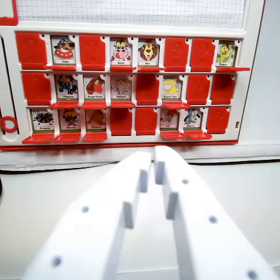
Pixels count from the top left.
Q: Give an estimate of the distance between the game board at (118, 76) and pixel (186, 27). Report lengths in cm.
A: Just about 9.4 cm.
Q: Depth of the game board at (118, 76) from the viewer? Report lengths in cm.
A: It's about 23.9 cm away.
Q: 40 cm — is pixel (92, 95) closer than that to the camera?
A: yes
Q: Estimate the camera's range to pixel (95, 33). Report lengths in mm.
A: Roughly 216 mm from the viewpoint.
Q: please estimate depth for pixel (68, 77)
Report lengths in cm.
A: 23.3 cm.
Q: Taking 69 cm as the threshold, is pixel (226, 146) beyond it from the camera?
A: no
